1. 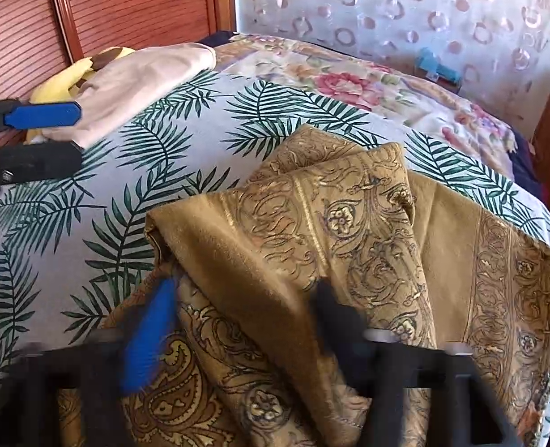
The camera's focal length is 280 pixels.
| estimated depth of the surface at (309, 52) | 1066 mm. |
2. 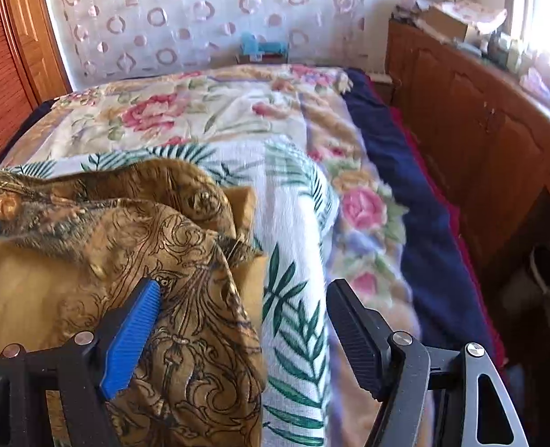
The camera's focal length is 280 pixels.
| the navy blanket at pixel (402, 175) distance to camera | 641 mm. |
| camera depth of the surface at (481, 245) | 965 mm. |
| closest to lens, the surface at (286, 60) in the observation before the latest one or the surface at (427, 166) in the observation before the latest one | The surface at (427, 166) in the observation before the latest one. |
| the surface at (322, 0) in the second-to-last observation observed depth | 1398 mm. |
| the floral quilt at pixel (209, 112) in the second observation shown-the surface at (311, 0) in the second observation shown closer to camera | The floral quilt at pixel (209, 112) in the second observation shown. |
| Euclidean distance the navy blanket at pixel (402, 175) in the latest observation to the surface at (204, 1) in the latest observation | 1608 mm. |
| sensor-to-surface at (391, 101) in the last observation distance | 1691 mm. |
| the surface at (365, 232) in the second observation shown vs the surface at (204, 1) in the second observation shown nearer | The surface at (365, 232) in the second observation shown. |
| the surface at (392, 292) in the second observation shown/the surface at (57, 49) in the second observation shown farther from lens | The surface at (57, 49) in the second observation shown. |
